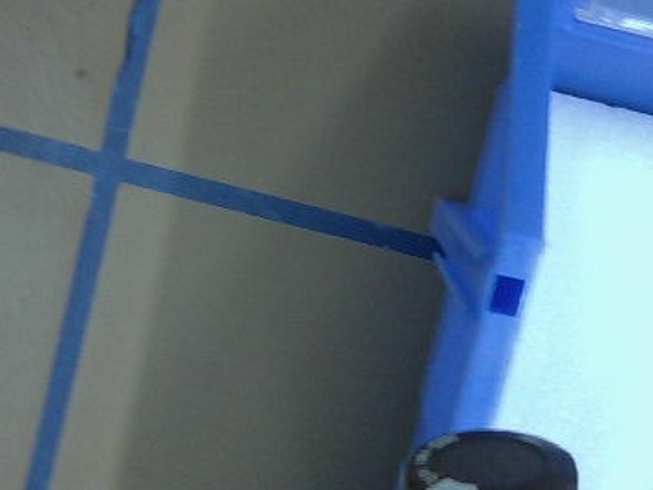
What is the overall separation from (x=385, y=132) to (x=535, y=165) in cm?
10.7

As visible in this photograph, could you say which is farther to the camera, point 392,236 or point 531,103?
point 392,236

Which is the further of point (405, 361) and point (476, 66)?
point (405, 361)

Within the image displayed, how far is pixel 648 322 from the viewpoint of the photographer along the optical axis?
0.356m

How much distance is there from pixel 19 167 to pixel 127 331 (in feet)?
0.261

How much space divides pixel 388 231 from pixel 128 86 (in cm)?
12.0

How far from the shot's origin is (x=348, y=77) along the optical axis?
0.348m

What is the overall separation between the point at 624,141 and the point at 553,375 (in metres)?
0.106

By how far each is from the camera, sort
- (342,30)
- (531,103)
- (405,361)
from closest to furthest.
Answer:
(531,103), (342,30), (405,361)

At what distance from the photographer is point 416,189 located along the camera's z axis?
35.6 centimetres

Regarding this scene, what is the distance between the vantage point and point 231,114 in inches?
13.87

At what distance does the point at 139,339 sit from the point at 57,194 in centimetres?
6.9

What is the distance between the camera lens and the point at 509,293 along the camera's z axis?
0.250 metres

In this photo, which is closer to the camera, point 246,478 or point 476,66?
point 476,66

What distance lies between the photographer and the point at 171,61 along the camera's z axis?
34.9 cm

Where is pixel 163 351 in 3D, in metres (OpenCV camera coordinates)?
(-0.069, 0.046, 0.373)

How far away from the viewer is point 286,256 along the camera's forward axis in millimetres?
363

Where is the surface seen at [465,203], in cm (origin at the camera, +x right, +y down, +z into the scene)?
(5.9, -1.7, 35.4)

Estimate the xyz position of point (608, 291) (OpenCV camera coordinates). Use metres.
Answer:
(0.121, 0.020, 0.354)

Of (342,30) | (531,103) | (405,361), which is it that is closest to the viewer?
(531,103)

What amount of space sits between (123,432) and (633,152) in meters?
0.250

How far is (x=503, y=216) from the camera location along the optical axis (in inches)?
9.86

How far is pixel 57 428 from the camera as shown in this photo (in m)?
0.381
